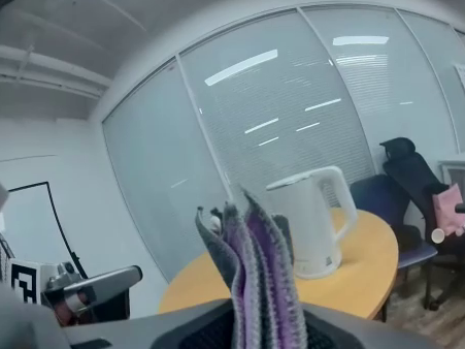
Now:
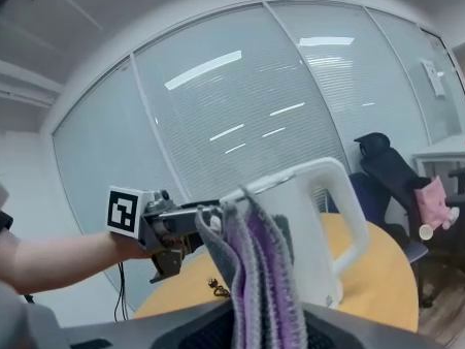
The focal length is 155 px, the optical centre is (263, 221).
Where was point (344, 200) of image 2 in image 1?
[339, 190]
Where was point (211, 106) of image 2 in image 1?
[250, 103]
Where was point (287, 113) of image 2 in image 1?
[318, 112]
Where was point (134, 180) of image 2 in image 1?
[179, 163]
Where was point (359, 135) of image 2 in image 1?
[384, 139]
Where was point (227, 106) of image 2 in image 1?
[264, 103]
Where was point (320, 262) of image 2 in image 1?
[322, 229]
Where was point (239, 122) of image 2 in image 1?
[274, 116]
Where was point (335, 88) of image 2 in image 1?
[365, 89]
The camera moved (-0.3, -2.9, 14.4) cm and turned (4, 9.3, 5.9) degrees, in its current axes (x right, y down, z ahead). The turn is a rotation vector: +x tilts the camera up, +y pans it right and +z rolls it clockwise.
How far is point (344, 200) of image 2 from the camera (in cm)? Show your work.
In image 1: (339, 190)
Lens distortion: too large to triangulate
Depth ≈ 18.3 cm
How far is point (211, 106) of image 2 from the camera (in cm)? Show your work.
In image 1: (250, 103)
Lens distortion: too large to triangulate
Depth ≈ 81.3 cm
